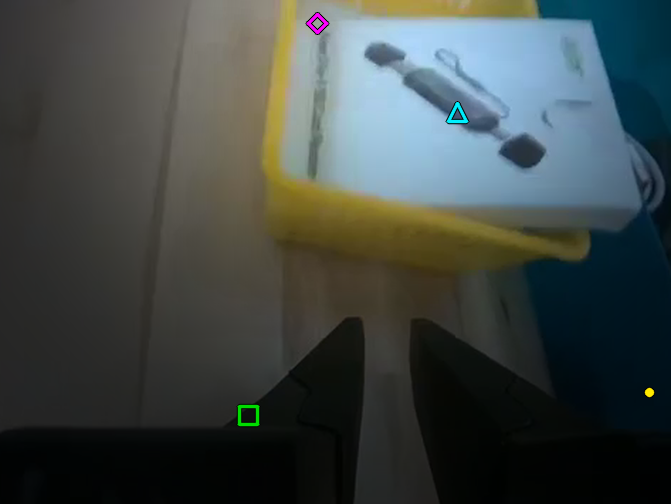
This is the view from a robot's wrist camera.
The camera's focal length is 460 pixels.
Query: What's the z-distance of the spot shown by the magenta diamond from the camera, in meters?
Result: 0.181 m
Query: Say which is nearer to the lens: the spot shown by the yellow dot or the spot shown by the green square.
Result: the spot shown by the green square
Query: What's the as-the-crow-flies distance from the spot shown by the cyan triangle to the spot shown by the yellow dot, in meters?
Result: 0.118 m
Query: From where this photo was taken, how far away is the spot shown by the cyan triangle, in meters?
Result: 0.166 m
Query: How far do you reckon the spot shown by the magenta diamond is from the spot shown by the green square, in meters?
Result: 0.163 m
